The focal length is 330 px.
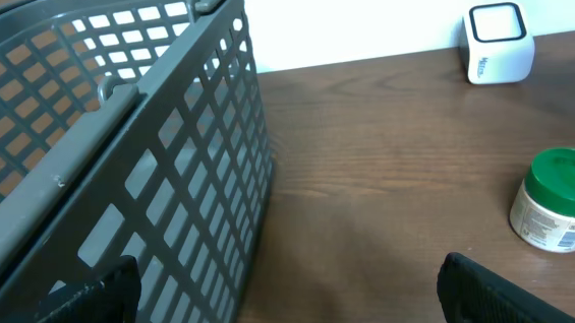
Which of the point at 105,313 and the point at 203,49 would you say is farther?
the point at 203,49

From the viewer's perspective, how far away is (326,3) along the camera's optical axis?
589 millimetres

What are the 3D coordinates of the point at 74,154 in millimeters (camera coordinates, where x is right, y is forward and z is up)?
(-73, 113, 2)

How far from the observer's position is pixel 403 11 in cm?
58.6

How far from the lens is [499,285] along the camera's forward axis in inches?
3.12

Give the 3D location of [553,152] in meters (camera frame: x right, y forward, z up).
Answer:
(0.251, 0.307, 0.008)

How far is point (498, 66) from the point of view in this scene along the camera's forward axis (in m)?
0.495

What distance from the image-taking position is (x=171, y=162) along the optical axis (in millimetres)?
189

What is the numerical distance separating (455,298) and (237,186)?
22.6 cm

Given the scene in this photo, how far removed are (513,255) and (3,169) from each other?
0.528m

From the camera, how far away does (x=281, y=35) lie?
0.639 m

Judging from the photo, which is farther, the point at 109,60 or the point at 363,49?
the point at 363,49

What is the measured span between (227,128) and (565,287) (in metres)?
0.339

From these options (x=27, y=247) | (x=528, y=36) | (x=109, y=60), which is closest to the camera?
(x=27, y=247)

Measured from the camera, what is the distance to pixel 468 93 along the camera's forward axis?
51.6cm

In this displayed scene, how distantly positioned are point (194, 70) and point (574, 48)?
25.95 inches

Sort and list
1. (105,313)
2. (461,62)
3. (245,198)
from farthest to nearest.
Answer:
(461,62) → (245,198) → (105,313)

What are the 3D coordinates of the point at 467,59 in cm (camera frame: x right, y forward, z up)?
(29.4, 52.9, 16.7)

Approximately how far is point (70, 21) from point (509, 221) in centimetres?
55.9

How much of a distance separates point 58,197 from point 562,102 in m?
0.596

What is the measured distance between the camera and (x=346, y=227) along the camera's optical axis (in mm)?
392

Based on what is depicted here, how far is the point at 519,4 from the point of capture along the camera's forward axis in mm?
508

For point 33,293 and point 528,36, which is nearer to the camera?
point 33,293
